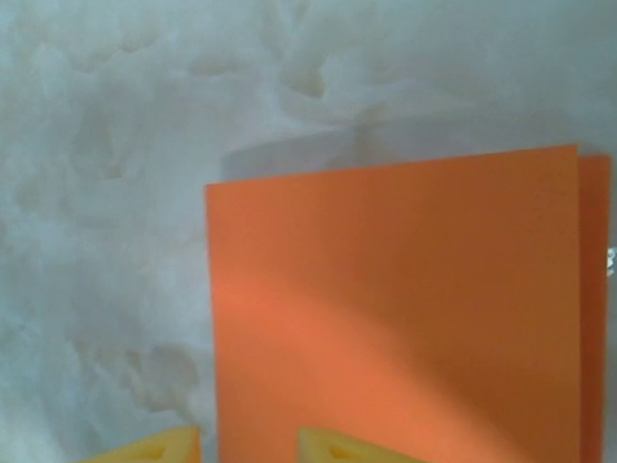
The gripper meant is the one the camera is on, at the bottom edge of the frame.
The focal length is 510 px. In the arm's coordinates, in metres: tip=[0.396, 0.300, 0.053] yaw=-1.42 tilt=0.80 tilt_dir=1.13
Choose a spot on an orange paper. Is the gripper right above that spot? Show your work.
Orange paper: at (396, 303)
Where the gripper would land: (347, 402)
Gap right in the picture ~ 0.013 m
Gap up in the picture ~ 0.024 m
Picture right, in the arm's axes = (cos(yaw), sin(yaw)) = (cos(-1.42), sin(-1.42)) = (0.150, -0.989)
Picture up, in the arm's axes = (-sin(yaw), cos(yaw)) = (0.989, 0.150)
Move = gap right * picture right + gap up * picture up = 0.013 * (0.150, -0.989) + 0.024 * (0.989, 0.150) = (0.026, -0.009) m
Goal = tip + move = (0.396, 0.300) + (0.026, -0.009) = (0.422, 0.291) m
Distance to move = sqrt(0.026**2 + (-0.009)**2) = 0.028 m
Lined up (within 0.02 m)? 0.028 >= 0.02, so no
